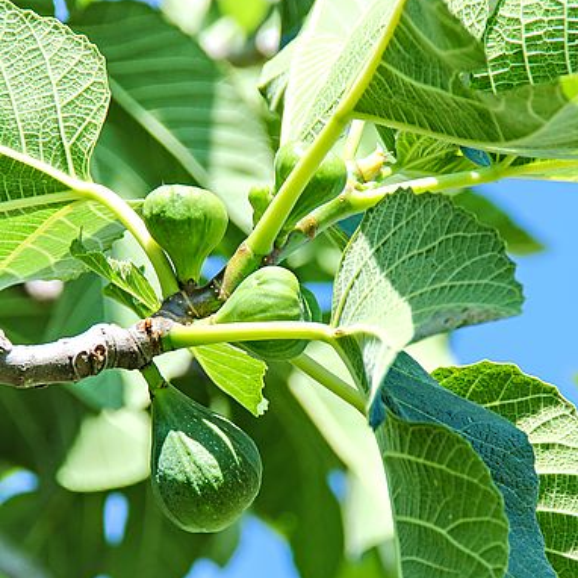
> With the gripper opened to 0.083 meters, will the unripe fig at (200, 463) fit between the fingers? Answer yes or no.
yes
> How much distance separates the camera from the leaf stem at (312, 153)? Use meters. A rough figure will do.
approx. 0.64 meters
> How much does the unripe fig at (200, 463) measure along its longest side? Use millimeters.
approx. 50 millimeters
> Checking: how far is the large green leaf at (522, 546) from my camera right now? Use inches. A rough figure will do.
approx. 26 inches
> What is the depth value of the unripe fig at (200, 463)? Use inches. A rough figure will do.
approx. 26 inches
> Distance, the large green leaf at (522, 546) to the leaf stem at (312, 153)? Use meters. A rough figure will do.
approx. 0.14 meters
